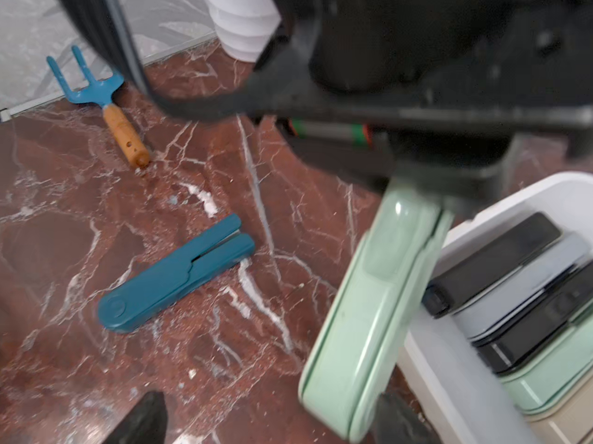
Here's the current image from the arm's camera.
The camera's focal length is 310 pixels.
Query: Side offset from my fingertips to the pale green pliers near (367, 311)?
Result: Right 0.039 m.
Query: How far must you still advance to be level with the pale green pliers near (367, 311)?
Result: 0.034 m.
